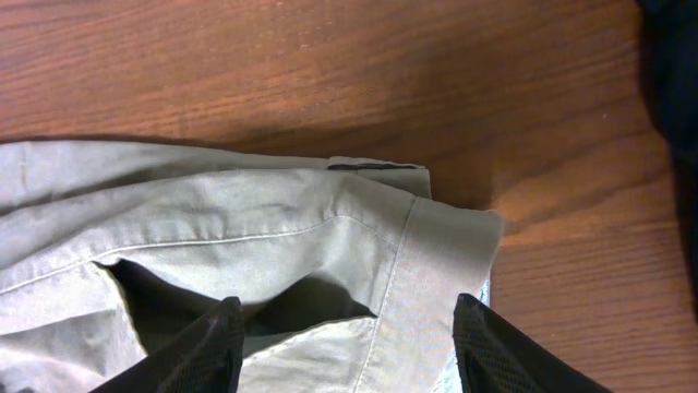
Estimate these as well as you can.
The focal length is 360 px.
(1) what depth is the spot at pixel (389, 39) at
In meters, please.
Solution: 0.205 meters
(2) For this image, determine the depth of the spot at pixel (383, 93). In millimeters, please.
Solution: 205 millimeters
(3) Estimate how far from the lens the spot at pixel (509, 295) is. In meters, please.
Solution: 0.190 meters
